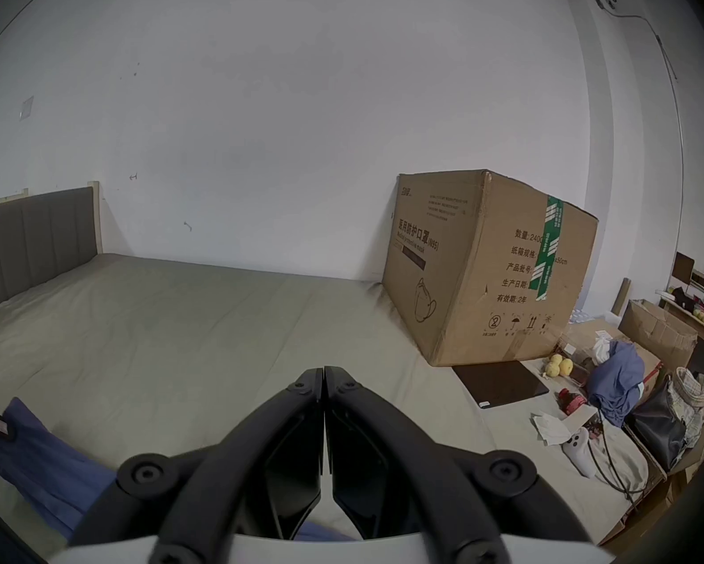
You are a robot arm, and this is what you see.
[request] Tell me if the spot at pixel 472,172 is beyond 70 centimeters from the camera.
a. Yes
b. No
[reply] b. No
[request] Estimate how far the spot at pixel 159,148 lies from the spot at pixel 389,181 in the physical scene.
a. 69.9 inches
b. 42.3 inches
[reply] b. 42.3 inches
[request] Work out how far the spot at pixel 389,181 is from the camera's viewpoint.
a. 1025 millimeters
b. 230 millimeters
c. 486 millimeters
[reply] a. 1025 millimeters
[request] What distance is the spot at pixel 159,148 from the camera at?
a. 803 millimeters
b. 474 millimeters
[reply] a. 803 millimeters
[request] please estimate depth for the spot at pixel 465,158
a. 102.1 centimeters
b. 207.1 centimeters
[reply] a. 102.1 centimeters
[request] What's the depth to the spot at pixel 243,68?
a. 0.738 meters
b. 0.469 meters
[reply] a. 0.738 meters
